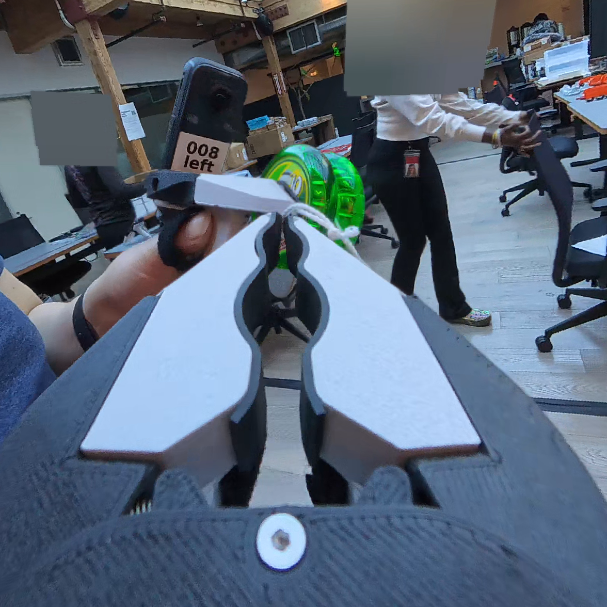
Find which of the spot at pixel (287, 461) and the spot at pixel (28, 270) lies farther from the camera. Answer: It would be the spot at pixel (28, 270).
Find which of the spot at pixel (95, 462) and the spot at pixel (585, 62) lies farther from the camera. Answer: It would be the spot at pixel (585, 62).
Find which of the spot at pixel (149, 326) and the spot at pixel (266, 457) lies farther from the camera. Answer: It would be the spot at pixel (266, 457).
